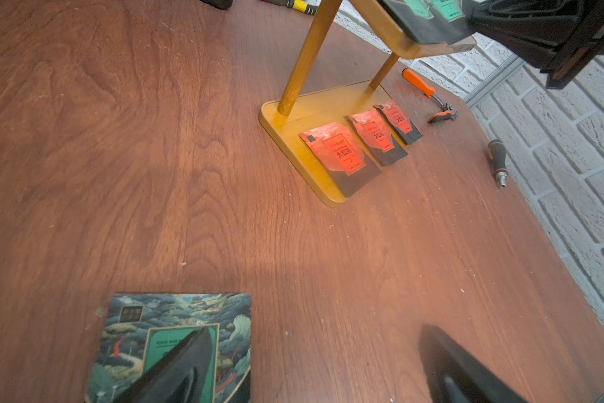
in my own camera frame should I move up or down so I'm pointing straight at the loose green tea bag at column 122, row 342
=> down
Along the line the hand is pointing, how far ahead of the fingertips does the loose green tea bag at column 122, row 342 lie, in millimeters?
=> 17
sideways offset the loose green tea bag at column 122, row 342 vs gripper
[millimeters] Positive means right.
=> -108
